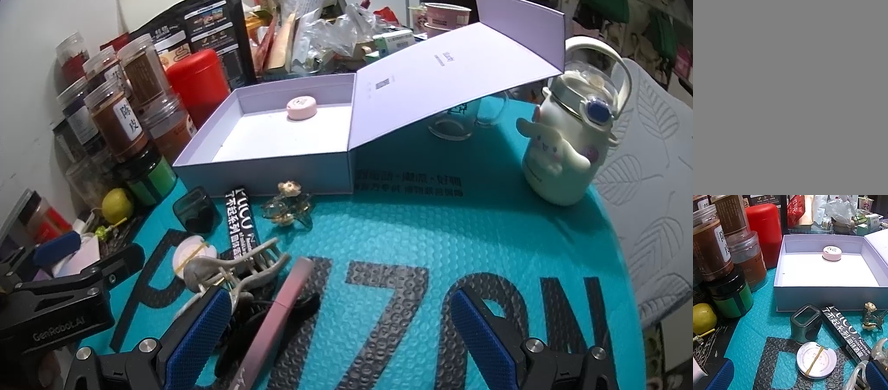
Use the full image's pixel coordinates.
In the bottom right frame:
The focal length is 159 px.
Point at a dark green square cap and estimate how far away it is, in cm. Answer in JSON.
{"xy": [805, 322], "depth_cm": 21.2}
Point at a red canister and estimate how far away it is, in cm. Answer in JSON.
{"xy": [764, 231], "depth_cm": 31.1}
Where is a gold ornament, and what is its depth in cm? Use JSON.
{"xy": [871, 316], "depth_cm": 22.8}
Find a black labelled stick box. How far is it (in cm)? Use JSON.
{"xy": [847, 336], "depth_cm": 22.3}
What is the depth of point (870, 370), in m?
0.102
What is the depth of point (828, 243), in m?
0.399
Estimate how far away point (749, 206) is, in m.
0.343
